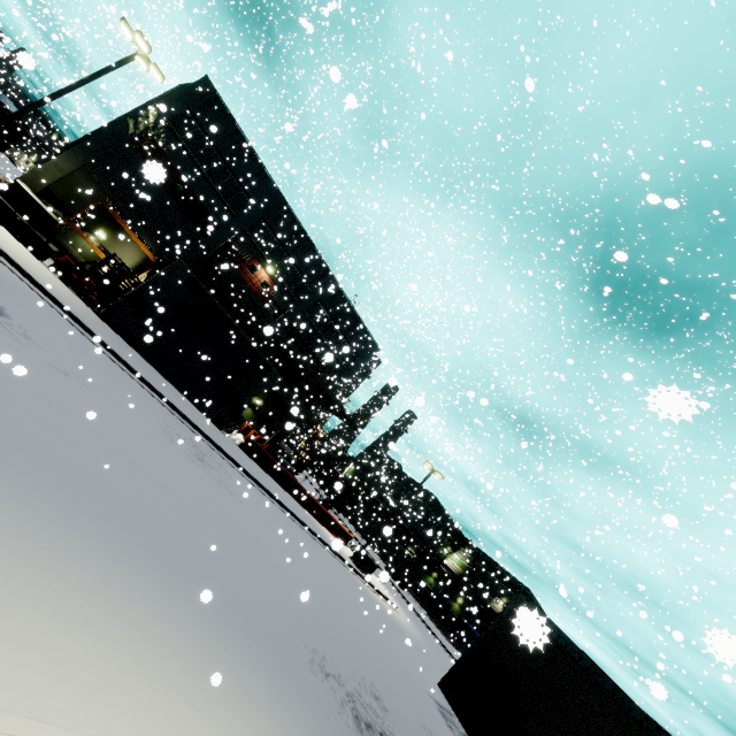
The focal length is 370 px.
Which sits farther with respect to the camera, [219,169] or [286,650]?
[219,169]

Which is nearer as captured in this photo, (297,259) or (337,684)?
(337,684)

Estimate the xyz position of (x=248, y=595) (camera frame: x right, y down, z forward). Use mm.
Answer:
(-2774, 5294, 8578)

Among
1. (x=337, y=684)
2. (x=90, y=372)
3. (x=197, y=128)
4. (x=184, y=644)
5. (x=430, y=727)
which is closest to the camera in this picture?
(x=184, y=644)

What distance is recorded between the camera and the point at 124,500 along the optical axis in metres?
7.21

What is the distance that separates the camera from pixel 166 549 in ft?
23.3

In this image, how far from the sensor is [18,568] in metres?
4.12

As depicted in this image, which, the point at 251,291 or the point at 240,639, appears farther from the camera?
the point at 251,291

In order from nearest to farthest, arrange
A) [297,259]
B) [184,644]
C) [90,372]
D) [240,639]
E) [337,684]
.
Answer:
1. [184,644]
2. [240,639]
3. [337,684]
4. [90,372]
5. [297,259]

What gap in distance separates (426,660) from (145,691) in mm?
23062

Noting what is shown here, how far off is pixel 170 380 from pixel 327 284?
1612 centimetres

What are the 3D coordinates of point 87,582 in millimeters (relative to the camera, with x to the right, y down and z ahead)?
(-3665, 2807, 4816)

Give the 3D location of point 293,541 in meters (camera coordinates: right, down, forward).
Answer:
(-3.45, 8.05, 17.11)

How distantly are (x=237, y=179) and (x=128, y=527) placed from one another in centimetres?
2746

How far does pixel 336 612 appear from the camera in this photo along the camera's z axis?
45.0 feet

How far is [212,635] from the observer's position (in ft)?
20.2

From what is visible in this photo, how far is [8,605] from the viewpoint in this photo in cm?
371

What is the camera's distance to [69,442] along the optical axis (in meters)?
7.20

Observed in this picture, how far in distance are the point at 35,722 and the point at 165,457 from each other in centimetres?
888

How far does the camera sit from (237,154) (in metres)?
27.1

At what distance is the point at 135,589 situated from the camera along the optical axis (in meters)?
5.46

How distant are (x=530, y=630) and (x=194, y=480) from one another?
12.3 m

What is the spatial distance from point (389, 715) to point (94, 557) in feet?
31.0
